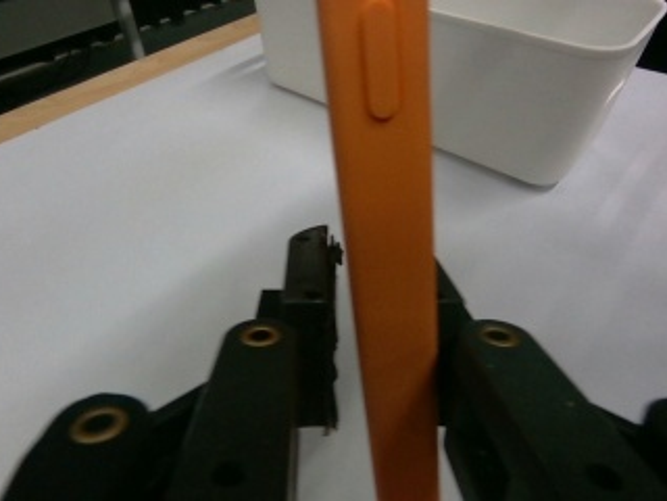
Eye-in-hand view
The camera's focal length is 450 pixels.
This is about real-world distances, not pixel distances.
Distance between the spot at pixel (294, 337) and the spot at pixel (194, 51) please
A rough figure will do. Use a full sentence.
The spot at pixel (194, 51) lies at a distance from the spot at pixel (294, 337) of about 51 cm.
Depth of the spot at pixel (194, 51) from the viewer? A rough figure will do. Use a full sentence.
Seen from the camera, the spot at pixel (194, 51) lies at a depth of 50 cm.
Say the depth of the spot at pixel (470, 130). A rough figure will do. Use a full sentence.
From where the picture was taken, the spot at pixel (470, 130) is about 30 cm away.
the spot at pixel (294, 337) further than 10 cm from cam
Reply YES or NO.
NO
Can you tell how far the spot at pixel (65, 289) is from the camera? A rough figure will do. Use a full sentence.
In this image, the depth of the spot at pixel (65, 289) is roughly 25 cm.
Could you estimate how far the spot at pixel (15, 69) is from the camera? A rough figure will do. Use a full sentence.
The depth of the spot at pixel (15, 69) is 178 cm.
